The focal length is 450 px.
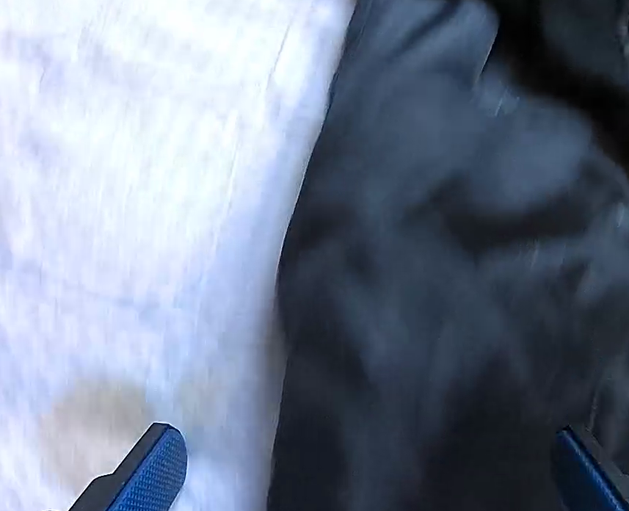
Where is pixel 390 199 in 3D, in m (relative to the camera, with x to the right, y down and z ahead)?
(0.017, -0.013, 0.101)

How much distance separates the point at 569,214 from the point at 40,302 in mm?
155

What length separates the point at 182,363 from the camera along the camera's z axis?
0.362ft

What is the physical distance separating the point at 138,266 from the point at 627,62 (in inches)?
8.14

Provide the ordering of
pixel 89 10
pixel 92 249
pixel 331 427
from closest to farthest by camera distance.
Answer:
pixel 331 427
pixel 92 249
pixel 89 10

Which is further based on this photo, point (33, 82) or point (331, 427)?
point (33, 82)

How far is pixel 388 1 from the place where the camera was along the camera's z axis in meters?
0.14

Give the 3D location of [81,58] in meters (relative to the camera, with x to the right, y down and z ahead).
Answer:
(-0.079, -0.067, 0.128)

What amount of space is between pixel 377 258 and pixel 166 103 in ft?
0.28

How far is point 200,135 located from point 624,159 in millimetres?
172

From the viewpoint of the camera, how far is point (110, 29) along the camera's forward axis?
13.4cm

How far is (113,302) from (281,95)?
8.3 centimetres

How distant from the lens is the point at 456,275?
0.341ft

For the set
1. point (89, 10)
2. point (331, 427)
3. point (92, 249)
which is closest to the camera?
point (331, 427)

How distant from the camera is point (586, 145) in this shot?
0.14 m

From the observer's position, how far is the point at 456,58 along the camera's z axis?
0.13 m

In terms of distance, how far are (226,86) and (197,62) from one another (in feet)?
0.05

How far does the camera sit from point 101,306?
0.11 m

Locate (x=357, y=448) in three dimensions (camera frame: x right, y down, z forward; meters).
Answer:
(0.008, 0.040, 0.088)

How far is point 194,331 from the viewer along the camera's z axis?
11.4 cm

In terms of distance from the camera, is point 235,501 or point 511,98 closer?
point 235,501

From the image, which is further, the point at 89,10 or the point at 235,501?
the point at 89,10

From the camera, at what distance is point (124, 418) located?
4.01 inches
